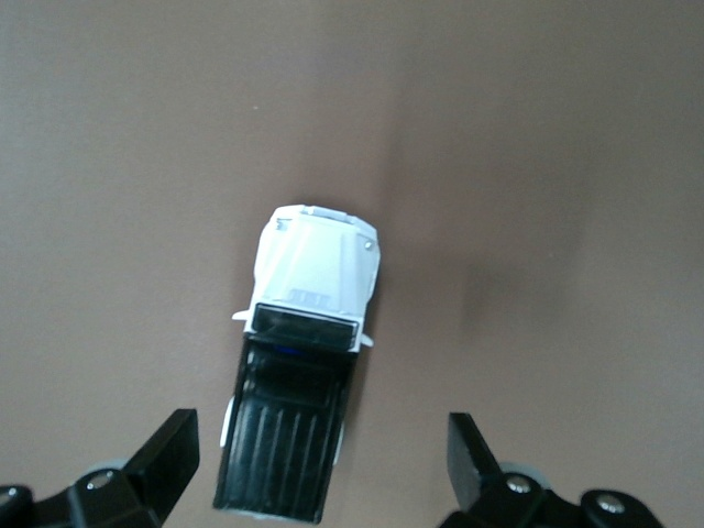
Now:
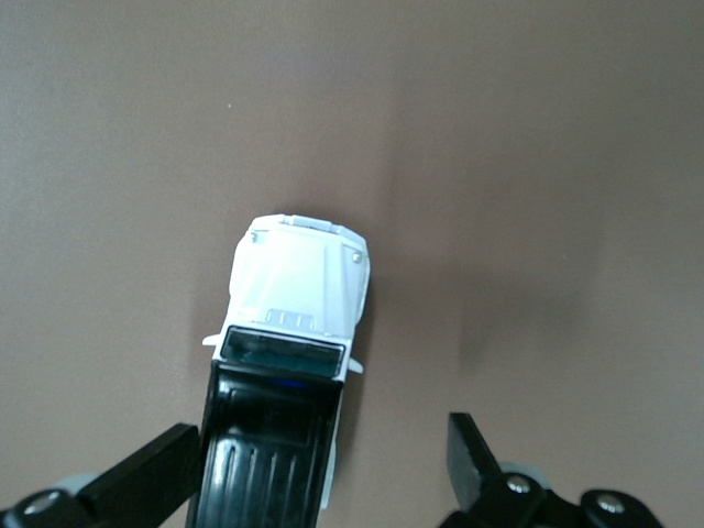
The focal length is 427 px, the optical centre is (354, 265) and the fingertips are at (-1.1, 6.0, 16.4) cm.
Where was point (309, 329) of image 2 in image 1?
[327, 307]
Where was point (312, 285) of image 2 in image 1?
[330, 269]
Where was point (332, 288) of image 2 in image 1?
[347, 272]
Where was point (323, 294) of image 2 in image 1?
[340, 277]
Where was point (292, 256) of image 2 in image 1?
[312, 243]
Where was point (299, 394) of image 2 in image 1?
[319, 362]
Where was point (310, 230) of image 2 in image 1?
[328, 220]
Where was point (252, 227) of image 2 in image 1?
[275, 216]
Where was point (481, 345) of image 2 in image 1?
[477, 327]
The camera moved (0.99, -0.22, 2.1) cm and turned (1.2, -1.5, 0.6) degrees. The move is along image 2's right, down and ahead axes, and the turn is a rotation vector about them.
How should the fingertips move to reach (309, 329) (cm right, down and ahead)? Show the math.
In image 1: (327, 307)
Lens distortion: small
With the camera's turn undone = (327, 307) rotated by (-1.2, 1.5, -0.6) degrees = (339, 316)
Shift in x = 339 - 309 = 30 px
Pixels from centre = 339 - 354 = -15 px
Depth = (focal length × move right - pixels from centre × move ahead) / shift = (427 × 0.99 - (-15) × 2.1) / 30 = (422.73 - (-31.5)) / 30 = 454.23 / 30 = 15.1 cm
Right of the camera = (x - centre x) × depth / focal length = (309 - 354) × 15.1 / 427 = -1.6 cm
Down from the camera = (y - centre y) × depth / focal length = (329 - 265) × 15.1 / 427 = 2.3 cm
Offset = (right, down, depth) - fingertips = (-1.6, 2.3, 15.1) - (-1.1, 6.0, 16.4) = (-0.5, -3.7, -1.3) cm
Between the fingers? no
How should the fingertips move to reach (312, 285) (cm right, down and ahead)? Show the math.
In image 1: (330, 269)
Lens distortion: small
With the camera's turn undone = (330, 269) rotated by (-1.2, 1.5, -0.6) degrees = (341, 278)
Shift in x = 341 - 312 = 29 px
Pixels from centre = 341 - 354 = -13 px
Depth = (focal length × move right - pixels from centre × move ahead) / shift = (427 × 0.99 - (-13) × 2.1) / 29 = (422.73 - (-27.3)) / 29 = 450.03 / 29 = 15.5 cm
Right of the camera = (x - centre x) × depth / focal length = (312 - 354) × 15.5 / 427 = -1.5 cm
Down from the camera = (y - centre y) × depth / focal length = (285 - 265) × 15.5 / 427 = 0.7 cm
Offset = (right, down, depth) - fingertips = (-1.5, 0.7, 15.5) - (-1.1, 6.0, 16.4) = (-0.4, -5.3, -0.9) cm
Between the fingers? no
